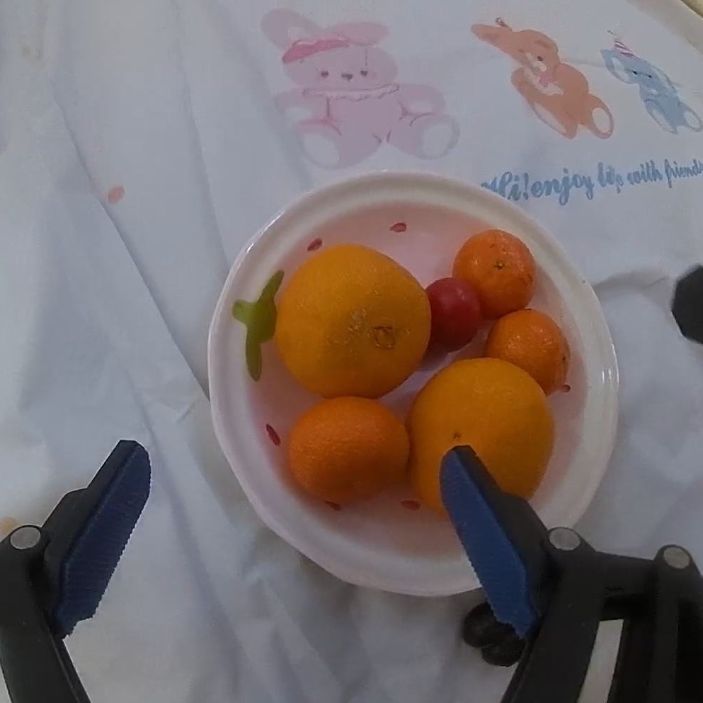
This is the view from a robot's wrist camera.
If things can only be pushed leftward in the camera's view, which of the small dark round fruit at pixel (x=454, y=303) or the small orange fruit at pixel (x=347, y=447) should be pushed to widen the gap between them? the small orange fruit
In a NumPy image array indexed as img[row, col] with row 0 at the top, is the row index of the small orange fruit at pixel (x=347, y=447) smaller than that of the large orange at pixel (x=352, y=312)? no
